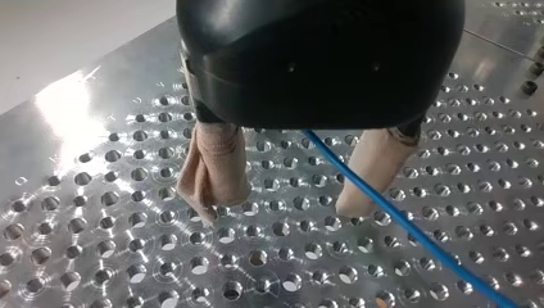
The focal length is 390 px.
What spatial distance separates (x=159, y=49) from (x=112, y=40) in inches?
1.38

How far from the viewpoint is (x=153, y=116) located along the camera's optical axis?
0.242 m

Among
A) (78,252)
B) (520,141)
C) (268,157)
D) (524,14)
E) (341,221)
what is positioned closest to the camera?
(78,252)

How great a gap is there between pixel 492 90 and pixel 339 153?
0.142 meters

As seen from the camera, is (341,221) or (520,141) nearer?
(341,221)

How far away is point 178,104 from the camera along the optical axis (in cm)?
25.0

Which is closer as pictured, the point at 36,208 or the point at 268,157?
the point at 36,208

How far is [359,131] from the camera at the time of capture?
0.820 feet

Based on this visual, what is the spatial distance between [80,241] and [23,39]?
17.3 centimetres

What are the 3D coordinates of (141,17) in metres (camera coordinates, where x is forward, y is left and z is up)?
(0.303, 0.104, 0.115)

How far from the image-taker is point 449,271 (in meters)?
0.198

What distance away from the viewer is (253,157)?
0.757ft

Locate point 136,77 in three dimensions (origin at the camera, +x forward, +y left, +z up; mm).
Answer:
(261, 93, 59)

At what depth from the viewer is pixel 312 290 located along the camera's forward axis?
18.5 cm

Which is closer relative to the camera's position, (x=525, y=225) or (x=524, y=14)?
(x=525, y=225)

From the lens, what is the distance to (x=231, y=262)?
19.0cm

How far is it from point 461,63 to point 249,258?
0.235 metres

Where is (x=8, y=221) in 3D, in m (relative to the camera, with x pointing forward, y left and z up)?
(0.190, 0.130, -0.027)

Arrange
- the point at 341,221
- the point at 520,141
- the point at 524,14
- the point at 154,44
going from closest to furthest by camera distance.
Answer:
1. the point at 341,221
2. the point at 520,141
3. the point at 154,44
4. the point at 524,14

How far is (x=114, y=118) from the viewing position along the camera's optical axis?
0.779 ft

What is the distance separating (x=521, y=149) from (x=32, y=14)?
36.0 cm

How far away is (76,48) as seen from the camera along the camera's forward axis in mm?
273

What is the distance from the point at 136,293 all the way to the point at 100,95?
0.438 feet
